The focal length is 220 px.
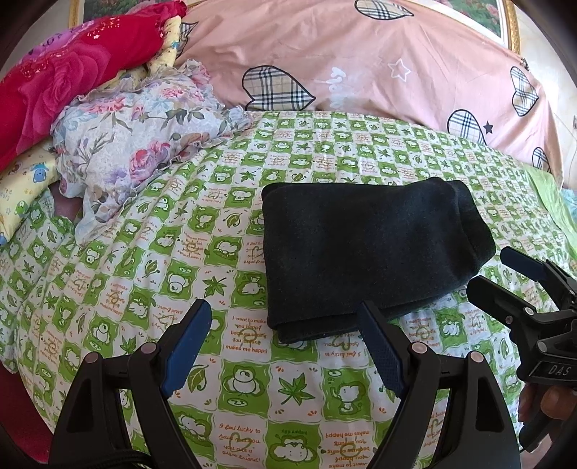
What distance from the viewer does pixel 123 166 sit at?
0.276 metres

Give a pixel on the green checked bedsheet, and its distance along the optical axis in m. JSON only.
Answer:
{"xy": [144, 271], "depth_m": 0.214}

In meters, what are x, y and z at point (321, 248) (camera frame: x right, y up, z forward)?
(0.030, -0.005, 0.177)

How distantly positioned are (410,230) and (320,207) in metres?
0.088

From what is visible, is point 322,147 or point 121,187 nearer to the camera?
point 121,187

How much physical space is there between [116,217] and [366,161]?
433 mm

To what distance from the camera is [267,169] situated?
1.139 feet

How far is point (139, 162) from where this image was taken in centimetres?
31.0

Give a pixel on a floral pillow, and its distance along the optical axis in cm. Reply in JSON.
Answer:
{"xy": [144, 137], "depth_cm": 30.7}

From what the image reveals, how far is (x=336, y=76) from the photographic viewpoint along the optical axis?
402 mm

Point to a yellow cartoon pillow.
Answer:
(21,188)

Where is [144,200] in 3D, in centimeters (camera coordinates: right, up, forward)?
(-21.7, 6.5, 29.2)

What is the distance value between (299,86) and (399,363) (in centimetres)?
55.1

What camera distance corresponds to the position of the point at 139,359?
0.203 feet

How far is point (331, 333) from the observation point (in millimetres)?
159

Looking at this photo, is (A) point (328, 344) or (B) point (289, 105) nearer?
(A) point (328, 344)

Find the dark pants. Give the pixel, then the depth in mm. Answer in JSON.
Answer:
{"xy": [367, 252], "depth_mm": 171}

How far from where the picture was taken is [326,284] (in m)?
0.160

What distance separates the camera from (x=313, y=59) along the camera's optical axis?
37.9 cm

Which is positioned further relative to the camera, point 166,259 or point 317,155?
point 317,155

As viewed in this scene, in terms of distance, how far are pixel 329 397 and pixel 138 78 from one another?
710 mm

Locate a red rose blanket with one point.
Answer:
(65, 79)
